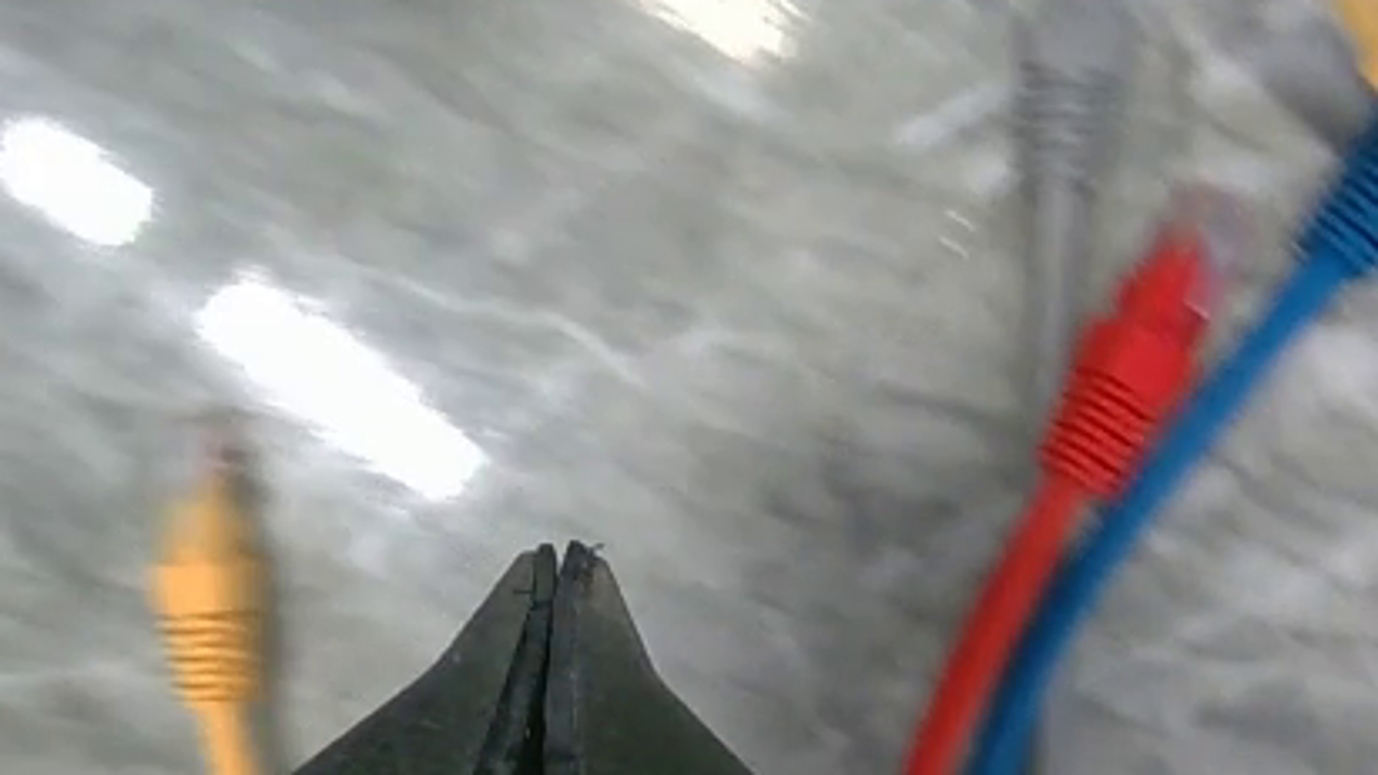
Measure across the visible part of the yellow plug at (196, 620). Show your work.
True span ≈ 1.5 cm
Opposite edges: (159, 620), (263, 620)
Span in pixels = 263 - 159 = 104 px
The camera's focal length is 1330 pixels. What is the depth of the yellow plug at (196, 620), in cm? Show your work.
Distance from the camera = focal length · true span / span in pixels = 1330 · 1.5 / 104 = 19.2 cm
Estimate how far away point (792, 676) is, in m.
0.20
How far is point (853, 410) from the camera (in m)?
0.19
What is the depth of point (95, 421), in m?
0.21
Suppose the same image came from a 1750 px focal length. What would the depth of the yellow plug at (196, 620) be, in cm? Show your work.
Distance from the camera = focal length · true span / span in pixels = 1750 · 1.5 / 104 = 25.2 cm
